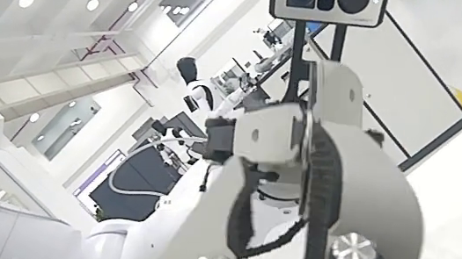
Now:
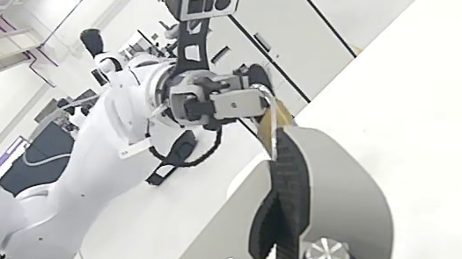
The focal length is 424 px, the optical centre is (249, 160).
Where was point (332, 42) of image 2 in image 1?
[430, 83]
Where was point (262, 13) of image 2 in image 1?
[358, 51]
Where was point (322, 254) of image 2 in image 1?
moved
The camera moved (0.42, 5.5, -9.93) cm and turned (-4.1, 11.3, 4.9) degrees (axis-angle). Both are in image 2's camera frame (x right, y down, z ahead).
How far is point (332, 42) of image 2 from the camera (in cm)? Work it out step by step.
Match in image 1: (430, 83)
Lens distortion: small
With the camera's turn undone = (430, 83) rotated by (4.1, -11.3, -4.9) degrees = (332, 46)
Shift in y = 46 − 42 = 4 px, too small to triangulate
Estimated depth ≈ 254.4 cm
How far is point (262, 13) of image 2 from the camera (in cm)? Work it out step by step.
Match in image 1: (358, 51)
Lens distortion: small
With the camera's turn undone = (358, 51) rotated by (4.1, -11.3, -4.9) degrees = (263, 16)
Shift in y = 16 − 13 = 3 px, too small to triangulate
Estimated depth ≈ 239.9 cm
